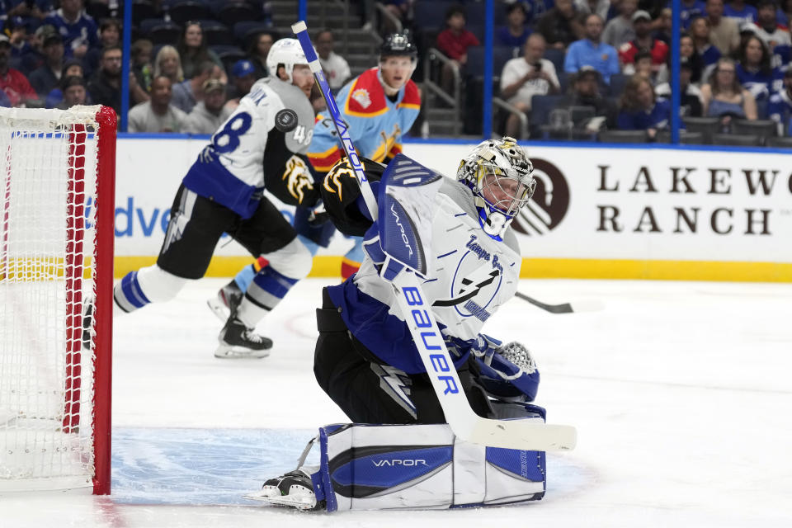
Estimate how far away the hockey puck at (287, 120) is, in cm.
812.5
